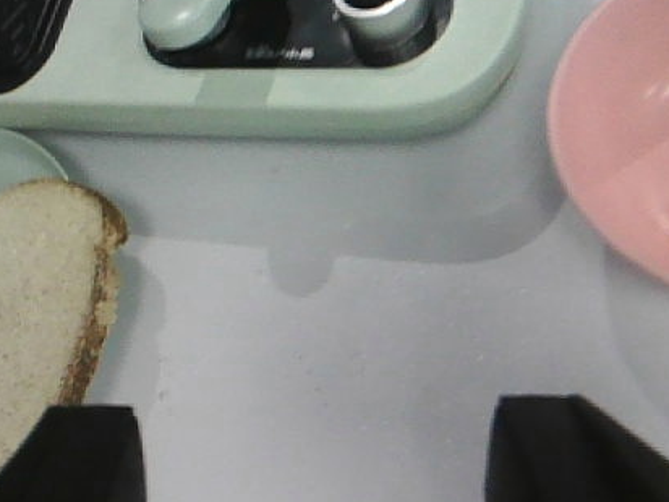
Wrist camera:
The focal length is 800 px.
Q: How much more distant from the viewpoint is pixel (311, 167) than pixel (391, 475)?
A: 5.9 cm
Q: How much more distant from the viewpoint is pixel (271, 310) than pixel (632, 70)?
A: 5.4 cm
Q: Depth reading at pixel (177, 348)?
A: 35.0 cm
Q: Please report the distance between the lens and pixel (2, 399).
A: 33.5 cm
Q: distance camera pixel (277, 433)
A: 32.1 cm
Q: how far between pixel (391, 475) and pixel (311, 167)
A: 13.9 cm
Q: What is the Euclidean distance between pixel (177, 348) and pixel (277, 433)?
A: 6.2 cm
